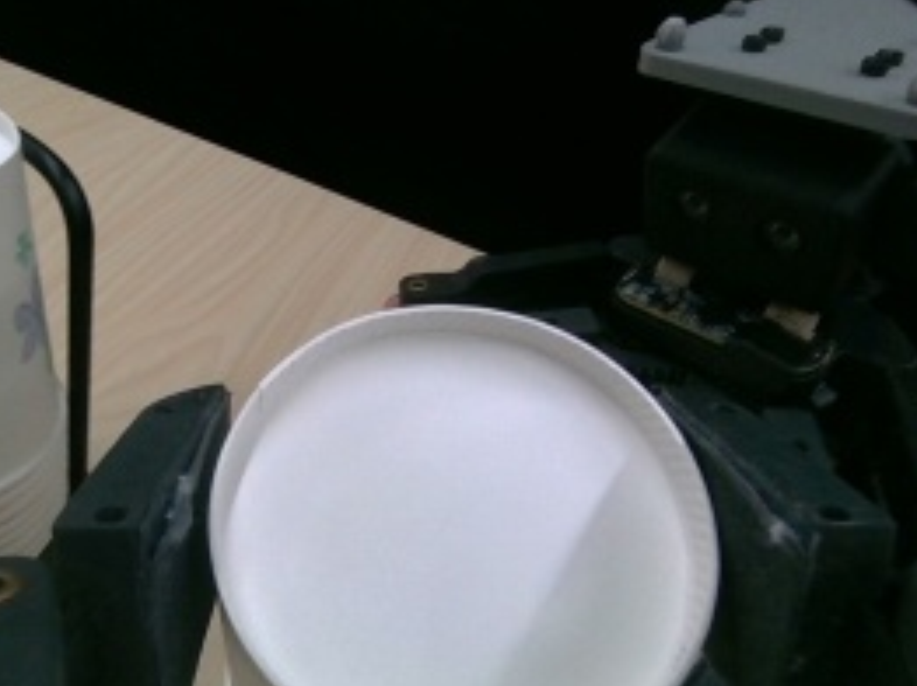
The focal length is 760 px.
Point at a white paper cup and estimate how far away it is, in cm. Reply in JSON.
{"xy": [463, 544], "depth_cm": 8.1}
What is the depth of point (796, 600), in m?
0.07
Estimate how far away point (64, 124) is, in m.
0.49
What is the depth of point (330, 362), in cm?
8.8
